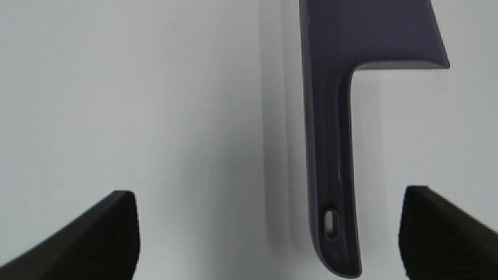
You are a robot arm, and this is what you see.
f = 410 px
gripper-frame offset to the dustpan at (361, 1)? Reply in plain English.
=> In the tool frame, the dustpan at (361, 1) is offset from the fingertips by 7.9cm to the right, 3.4cm up and 24.4cm forward.
